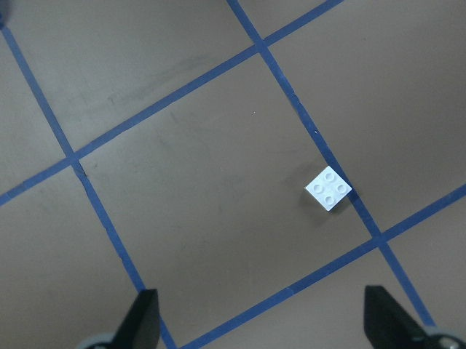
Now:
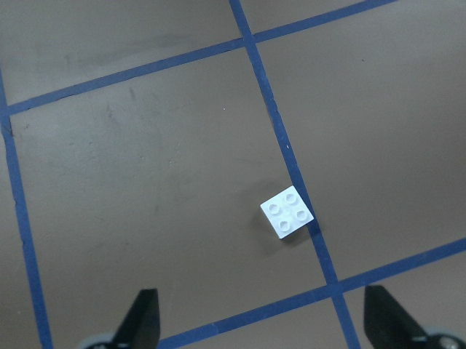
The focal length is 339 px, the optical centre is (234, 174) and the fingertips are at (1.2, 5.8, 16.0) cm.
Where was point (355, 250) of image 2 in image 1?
[390, 205]
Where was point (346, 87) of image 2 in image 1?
[355, 67]
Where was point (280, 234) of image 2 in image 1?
[327, 208]
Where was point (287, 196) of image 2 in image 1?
[326, 176]
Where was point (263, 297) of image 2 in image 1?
[323, 259]
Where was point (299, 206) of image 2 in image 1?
[338, 182]
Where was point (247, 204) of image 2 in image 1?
[292, 188]
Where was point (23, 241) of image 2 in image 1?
[121, 258]
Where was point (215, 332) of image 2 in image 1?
[291, 293]
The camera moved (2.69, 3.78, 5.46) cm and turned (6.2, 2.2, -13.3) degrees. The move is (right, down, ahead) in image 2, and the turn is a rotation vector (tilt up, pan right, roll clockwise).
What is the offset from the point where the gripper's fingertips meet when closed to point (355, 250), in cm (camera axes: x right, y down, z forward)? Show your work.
Same point in image 1: (390, 205)
Lens distortion: small
With the camera's turn undone = (390, 205) rotated by (-6.2, -2.2, 13.3) degrees = (362, 275)
Disparity in y = 275 - 250 = 25 px
Pixels from centre = 275 - 174 = 101 px
Depth = (focal length * move down - pixels from centre * move ahead) / disparity = (339 * 3.78 - 101 * 5.46) / 25 = (1281.42 - 551.46) / 25 = 729.96 / 25 = 29.2 cm
Right of the camera = (x - centre x) * depth / focal length = (355 - 234) * 29.2 / 339 = 10.4 cm
Down from the camera = (y - centre y) * depth / focal length = (250 - 174) * 29.2 / 339 = 6.5 cm
Offset = (right, down, depth) - fingertips = (10.4, 6.5, 29.2) - (1.2, 5.8, 16.0) = (9.2, 0.7, 13.2) cm
If I closed now, would that point be between the fingertips? no
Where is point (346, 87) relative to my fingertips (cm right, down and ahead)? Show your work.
Same point in image 1: (355, 67)
Lens distortion: small
With the camera's turn undone = (355, 67) rotated by (-6.2, -2.2, 13.3) degrees = (354, 135)
Disparity in y = 135 - 87 = 48 px
Pixels from centre = 135 - 174 = -39 px
Depth = (focal length * move down - pixels from centre * move ahead) / disparity = (339 * 3.78 - (-39) * 5.46) / 48 = (1281.42 - (-212.94)) / 48 = 1494.36 / 48 = 31.1 cm
Right of the camera = (x - centre x) * depth / focal length = (346 - 234) * 31.1 / 339 = 10.3 cm
Down from the camera = (y - centre y) * depth / focal length = (87 - 174) * 31.1 / 339 = -8.0 cm
Offset = (right, down, depth) - fingertips = (10.3, -8.0, 31.1) - (1.2, 5.8, 16.0) = (9.1, -13.8, 15.1) cm
If I closed now, would that point be between the fingertips? no
